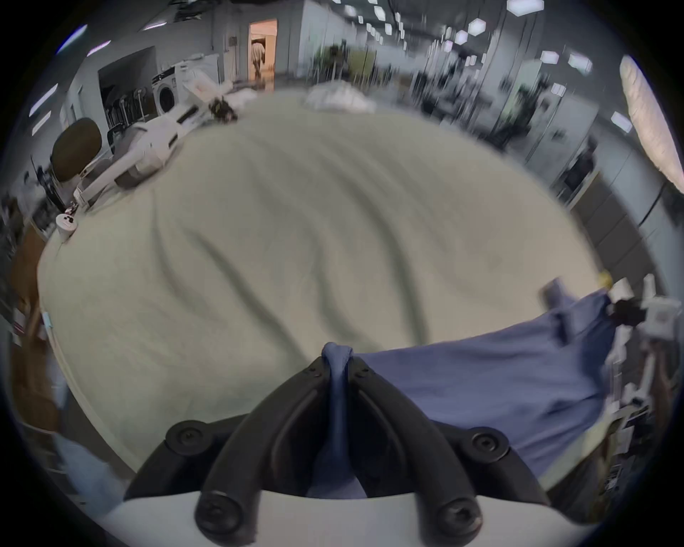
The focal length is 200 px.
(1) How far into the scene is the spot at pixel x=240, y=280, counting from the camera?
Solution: ~16.7cm
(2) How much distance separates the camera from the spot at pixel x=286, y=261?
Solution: ~18.5cm
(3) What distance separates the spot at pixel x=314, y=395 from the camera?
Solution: ~7.5cm
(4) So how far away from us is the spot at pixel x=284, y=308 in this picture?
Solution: ~16.1cm
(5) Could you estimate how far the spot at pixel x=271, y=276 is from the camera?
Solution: ~17.4cm
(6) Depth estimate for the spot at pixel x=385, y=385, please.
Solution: ~7.6cm
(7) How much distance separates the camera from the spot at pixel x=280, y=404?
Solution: ~6.5cm
